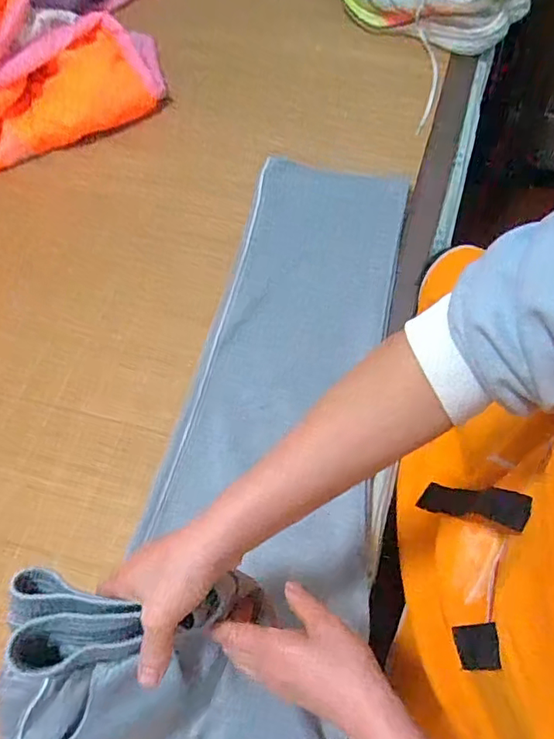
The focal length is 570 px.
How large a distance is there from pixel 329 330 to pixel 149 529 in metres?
0.323

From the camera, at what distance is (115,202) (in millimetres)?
864

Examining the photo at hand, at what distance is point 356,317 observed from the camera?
738 mm

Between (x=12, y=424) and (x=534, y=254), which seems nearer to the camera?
(x=534, y=254)

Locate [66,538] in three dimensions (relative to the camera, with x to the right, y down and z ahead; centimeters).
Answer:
(-22.9, 19.2, 63.7)

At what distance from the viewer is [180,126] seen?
35.57 inches

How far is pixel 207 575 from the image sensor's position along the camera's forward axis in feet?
1.184

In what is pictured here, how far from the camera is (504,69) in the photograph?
3.080 ft

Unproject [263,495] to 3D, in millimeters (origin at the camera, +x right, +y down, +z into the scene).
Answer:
(-7, 82, 356)

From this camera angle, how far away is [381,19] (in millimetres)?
919

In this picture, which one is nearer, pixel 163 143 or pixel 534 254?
pixel 534 254

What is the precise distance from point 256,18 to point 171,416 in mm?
600

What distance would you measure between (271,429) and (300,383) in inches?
2.83

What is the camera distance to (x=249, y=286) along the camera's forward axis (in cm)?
72.1

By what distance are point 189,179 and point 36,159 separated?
225 mm

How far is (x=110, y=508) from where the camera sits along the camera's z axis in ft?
2.134

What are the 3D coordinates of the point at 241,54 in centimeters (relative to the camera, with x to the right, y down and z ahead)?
(-4.5, -46.0, 92.7)

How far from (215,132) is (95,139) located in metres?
0.179

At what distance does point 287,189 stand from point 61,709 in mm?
610

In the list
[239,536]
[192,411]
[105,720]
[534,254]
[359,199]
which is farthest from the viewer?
[359,199]

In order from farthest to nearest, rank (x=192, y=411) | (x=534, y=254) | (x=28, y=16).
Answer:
(x=28, y=16) > (x=192, y=411) > (x=534, y=254)

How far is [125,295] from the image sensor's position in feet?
2.655
